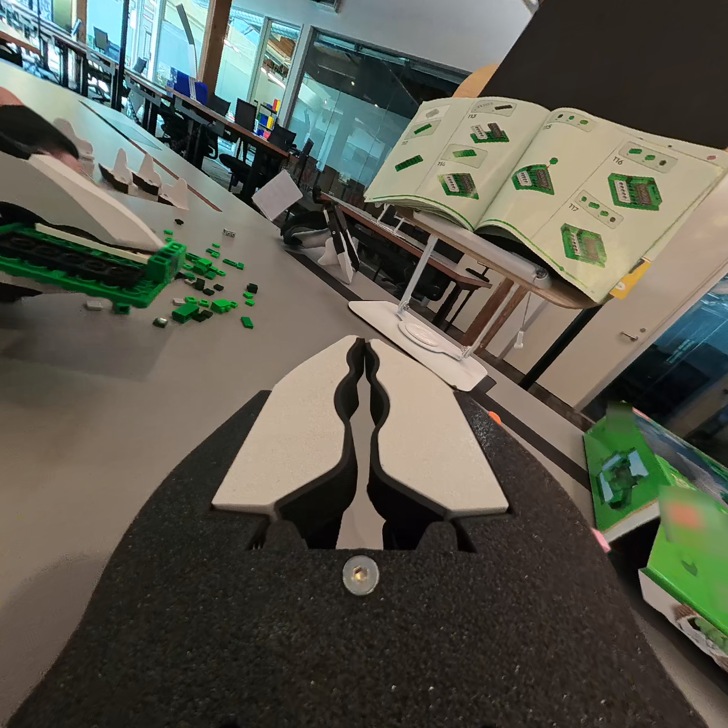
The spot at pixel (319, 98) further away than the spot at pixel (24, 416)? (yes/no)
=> Yes
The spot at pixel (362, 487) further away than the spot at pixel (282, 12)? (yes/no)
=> No
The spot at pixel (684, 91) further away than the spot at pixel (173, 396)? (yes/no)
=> Yes
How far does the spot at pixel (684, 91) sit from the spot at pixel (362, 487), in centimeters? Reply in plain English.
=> Around 53 cm.
